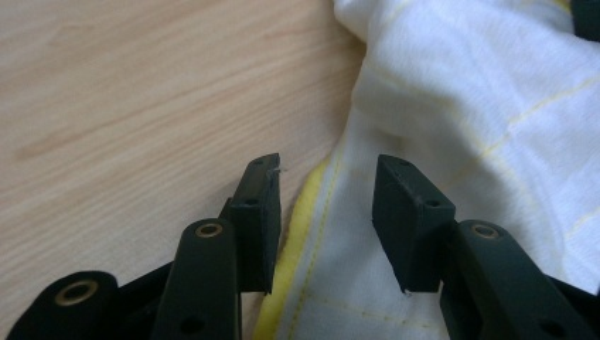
Which one is closer to the lens, the point at (215,112) or the cloth at pixel (460,91), in this image?
=> The cloth at pixel (460,91).
Quick one: depth of the point at (16,78)?
=> 13.9 centimeters.
camera to the point at (292,166) distance pls
=> 12.4 centimeters.
Tell me which of the point at (40,240) and the point at (221,85) sits nearer to the lens.
=> The point at (40,240).
